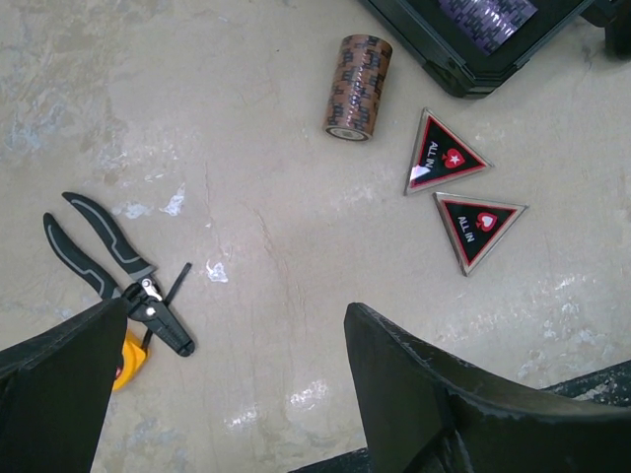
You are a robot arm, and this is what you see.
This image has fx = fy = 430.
Does aligning the hand with the handle at (129, 260) involve moving right? Return a boolean.
Answer: false
How far to the left or right of where the gripper is pointing is the triangular marker at (478, 219) (millimetres)?
Answer: 181 millimetres to the right
